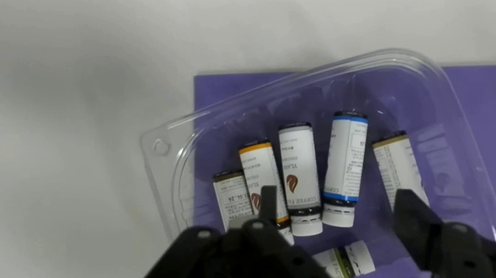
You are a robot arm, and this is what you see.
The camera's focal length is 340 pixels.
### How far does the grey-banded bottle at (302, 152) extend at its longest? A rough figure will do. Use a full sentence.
The overall length of the grey-banded bottle at (302, 152) works out to 8 cm.

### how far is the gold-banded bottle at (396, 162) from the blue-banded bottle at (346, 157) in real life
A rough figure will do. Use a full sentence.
From the blue-banded bottle at (346, 157) to the gold-banded bottle at (396, 162) it is 3 cm.

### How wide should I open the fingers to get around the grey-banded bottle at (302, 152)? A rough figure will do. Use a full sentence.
Side to side, the width of the grey-banded bottle at (302, 152) is about 2 cm.

